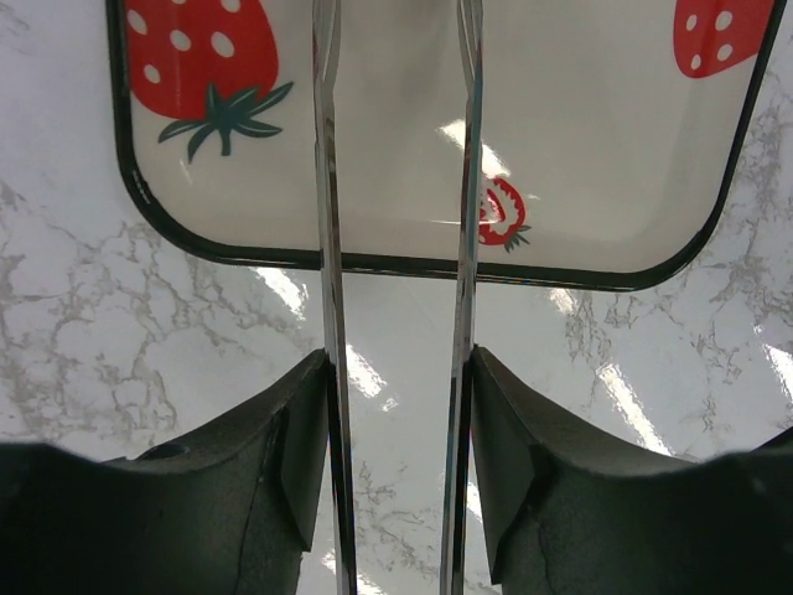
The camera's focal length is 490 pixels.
(1) How far forward, along the gripper's axis, is the strawberry-print tray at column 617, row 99 from the tips of the jaws? No need to be exact.
Solution: 5 in ahead.
(2) Sideways adjustment for the strawberry-print tray? No need to be exact.
Solution: Should be 4 in right.
